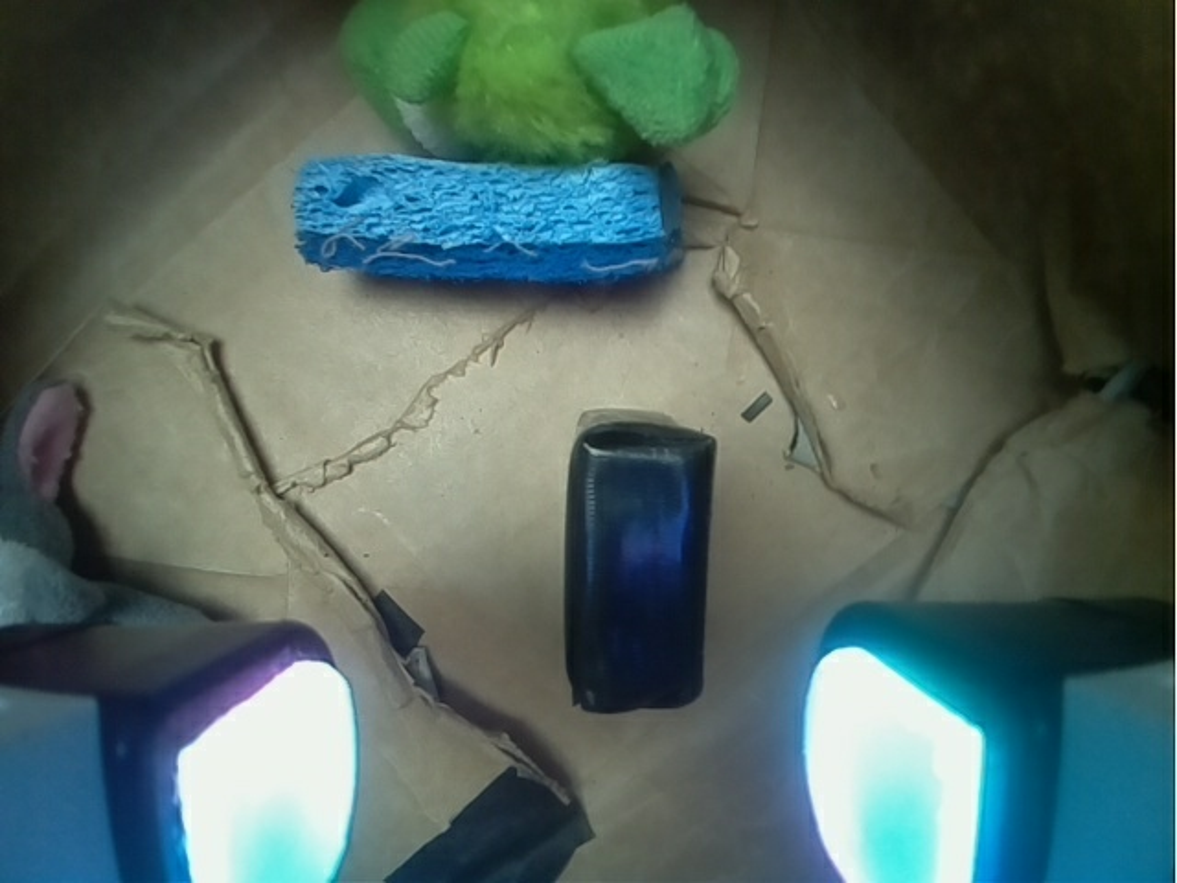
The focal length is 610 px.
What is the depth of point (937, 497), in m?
0.132
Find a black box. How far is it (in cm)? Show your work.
Position in the image: (639, 561)
Edges: (628, 711), (644, 422)
Apparent size = √((644 − 628)² + (711 − 422)²) = 289 px
Actual size ≈ 4.8 cm
Distance from the camera = focal length × actual size / apparent size = 610 × 4.8 / 289 = 10.1 cm
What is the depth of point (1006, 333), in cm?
12.9
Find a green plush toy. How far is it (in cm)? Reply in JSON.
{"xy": [543, 63], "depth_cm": 8.5}
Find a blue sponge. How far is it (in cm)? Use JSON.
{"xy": [488, 219], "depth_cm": 10.6}
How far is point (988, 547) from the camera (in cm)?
12.5
